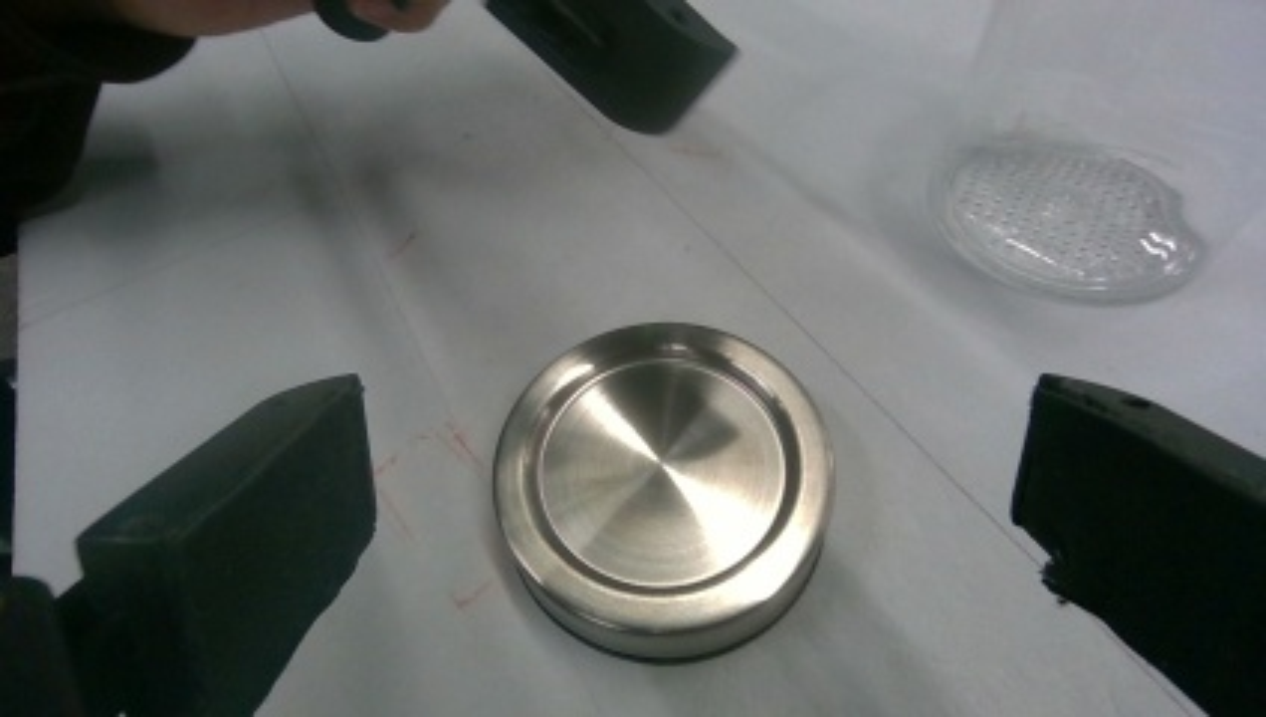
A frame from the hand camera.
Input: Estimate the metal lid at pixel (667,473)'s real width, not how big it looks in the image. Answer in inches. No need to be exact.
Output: The real width of the metal lid at pixel (667,473) is roughly 3 inches.
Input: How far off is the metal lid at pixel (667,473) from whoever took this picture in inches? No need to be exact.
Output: The camera's distance to the metal lid at pixel (667,473) comes out to 5 inches.
